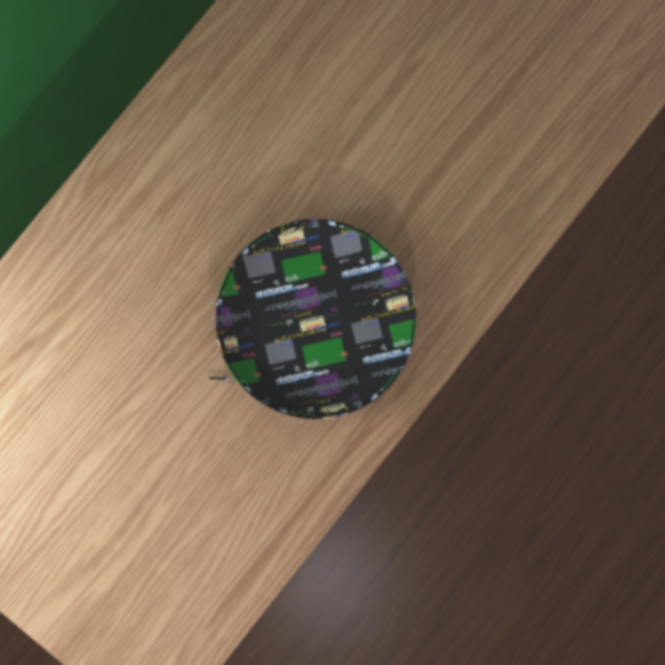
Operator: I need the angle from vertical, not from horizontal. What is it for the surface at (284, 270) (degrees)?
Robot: About 90°.
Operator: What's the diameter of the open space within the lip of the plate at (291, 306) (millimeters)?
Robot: About 248 mm.
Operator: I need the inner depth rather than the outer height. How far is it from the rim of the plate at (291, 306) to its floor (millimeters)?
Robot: About 27 mm.
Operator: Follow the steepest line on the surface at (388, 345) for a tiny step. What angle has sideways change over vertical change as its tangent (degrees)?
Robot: About 64°.
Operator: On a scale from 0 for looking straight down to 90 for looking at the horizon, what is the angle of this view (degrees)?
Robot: About 3°.
